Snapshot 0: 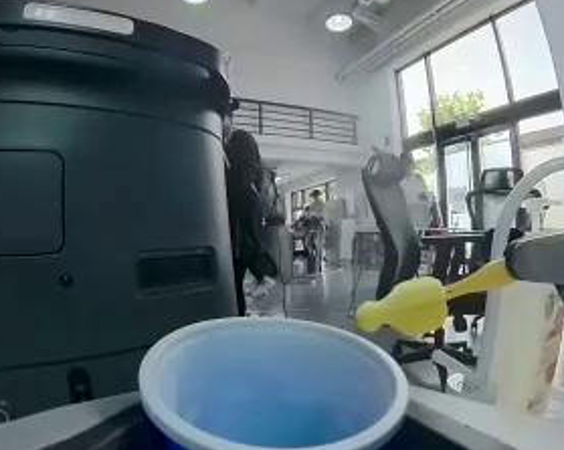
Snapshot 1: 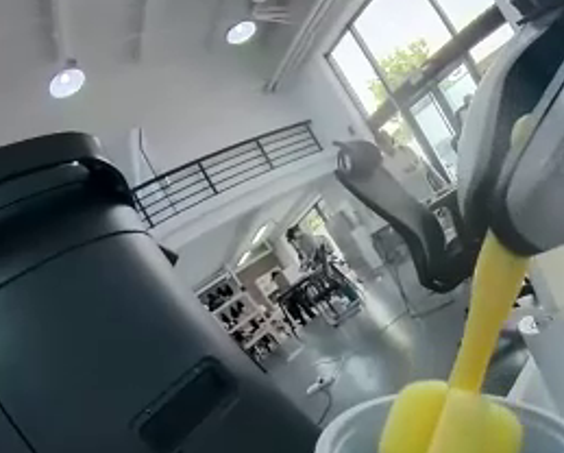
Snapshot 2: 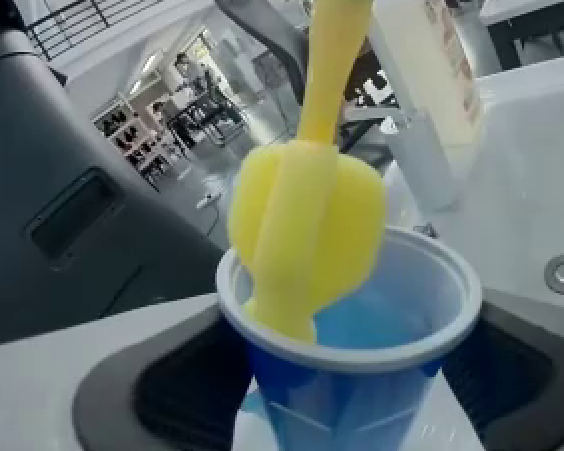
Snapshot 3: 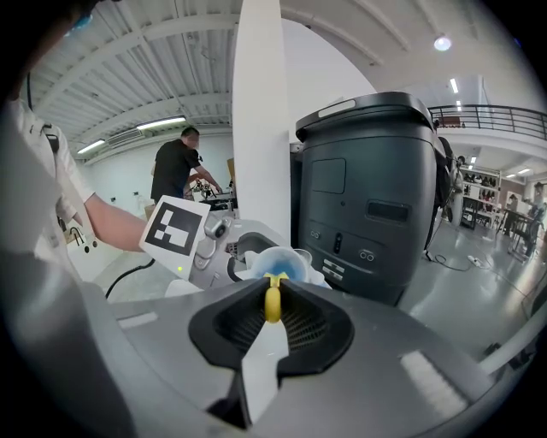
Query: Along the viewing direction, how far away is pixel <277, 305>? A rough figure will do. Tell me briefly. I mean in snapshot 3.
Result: The camera is separated from pixel <277, 305> by 9 centimetres.
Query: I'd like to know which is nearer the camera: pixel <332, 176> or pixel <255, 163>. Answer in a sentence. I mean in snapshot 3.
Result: Of pixel <332, 176> and pixel <255, 163>, the shallower in depth is pixel <332, 176>.
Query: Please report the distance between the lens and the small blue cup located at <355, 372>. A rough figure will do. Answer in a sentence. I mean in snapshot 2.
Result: From where the picture was taken, the small blue cup located at <355, 372> is about 8 centimetres away.
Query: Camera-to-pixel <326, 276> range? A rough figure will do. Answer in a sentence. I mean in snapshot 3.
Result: Seen from the camera, pixel <326, 276> lies at a depth of 52 centimetres.
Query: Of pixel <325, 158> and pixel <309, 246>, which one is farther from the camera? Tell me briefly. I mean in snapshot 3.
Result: For pixel <309, 246> versus pixel <325, 158>, the deeper object is pixel <309, 246>.
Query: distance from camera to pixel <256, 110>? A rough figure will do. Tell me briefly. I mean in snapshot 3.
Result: Pixel <256, 110> has a depth from the camera of 44 centimetres.
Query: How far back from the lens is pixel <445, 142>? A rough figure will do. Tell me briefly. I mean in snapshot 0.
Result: The camera is separated from pixel <445, 142> by 534 centimetres.
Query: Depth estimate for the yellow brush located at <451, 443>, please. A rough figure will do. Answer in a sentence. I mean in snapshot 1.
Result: The yellow brush located at <451, 443> has a depth from the camera of 6 centimetres.
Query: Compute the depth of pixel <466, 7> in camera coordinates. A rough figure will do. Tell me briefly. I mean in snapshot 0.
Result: The picture puts pixel <466, 7> at a depth of 401 centimetres.
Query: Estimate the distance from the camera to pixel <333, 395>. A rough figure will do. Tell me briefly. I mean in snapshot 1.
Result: From the lens, pixel <333, 395> is about 213 centimetres away.
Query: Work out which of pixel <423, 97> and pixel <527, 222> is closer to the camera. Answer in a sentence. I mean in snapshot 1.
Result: For pixel <423, 97> versus pixel <527, 222>, closer to the camera is pixel <527, 222>.
